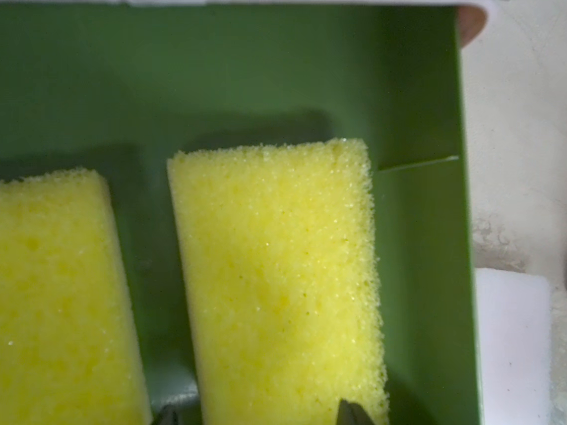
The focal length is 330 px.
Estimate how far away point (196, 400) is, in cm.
11.6
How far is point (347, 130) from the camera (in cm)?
12.7
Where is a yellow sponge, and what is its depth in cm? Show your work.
Location: (274, 208)
Opposite edges: (193, 340), (378, 314)
Span in pixels = √((378 − 193)² + (340 − 314)²) = 187 px
Actual span ≈ 6.8 cm
Distance = focal length × actual span / span in pixels = 330 × 6.8 / 187 = 12.0 cm
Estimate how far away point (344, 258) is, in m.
0.12
